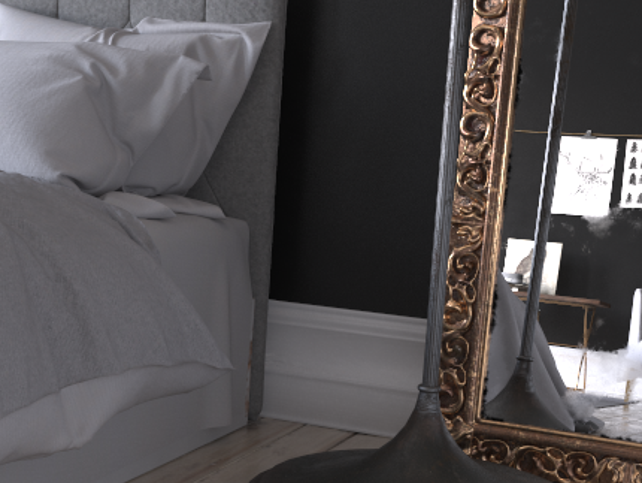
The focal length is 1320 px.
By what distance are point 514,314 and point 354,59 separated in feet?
2.69

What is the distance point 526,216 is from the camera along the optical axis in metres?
3.27

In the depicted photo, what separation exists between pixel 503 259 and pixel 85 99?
42.8 inches

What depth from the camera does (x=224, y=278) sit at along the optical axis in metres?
3.32

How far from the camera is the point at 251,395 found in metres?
3.59

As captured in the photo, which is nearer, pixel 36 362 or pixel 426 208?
pixel 36 362

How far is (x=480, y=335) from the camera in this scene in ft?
10.8

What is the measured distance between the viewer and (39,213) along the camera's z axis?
103 inches

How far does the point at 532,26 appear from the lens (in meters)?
3.27

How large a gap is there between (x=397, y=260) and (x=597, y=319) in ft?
1.95

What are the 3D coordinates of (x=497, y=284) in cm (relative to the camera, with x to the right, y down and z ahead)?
(43, 11, 329)

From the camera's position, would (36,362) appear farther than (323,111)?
No

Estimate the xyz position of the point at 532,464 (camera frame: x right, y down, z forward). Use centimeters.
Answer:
(51, 54, 325)

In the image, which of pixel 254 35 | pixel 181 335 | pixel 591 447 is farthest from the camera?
pixel 254 35

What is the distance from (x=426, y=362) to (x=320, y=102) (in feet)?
3.35

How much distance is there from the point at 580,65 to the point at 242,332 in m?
1.08

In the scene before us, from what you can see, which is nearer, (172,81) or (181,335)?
(181,335)

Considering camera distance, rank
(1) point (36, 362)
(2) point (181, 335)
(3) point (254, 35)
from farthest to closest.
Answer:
(3) point (254, 35)
(2) point (181, 335)
(1) point (36, 362)

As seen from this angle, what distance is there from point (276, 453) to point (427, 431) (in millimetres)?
604

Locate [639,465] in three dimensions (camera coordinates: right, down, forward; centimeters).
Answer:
(74, 53, 314)

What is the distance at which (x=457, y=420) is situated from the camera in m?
3.29

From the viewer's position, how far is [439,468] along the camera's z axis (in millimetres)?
2779

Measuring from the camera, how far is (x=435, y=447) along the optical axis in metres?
2.81
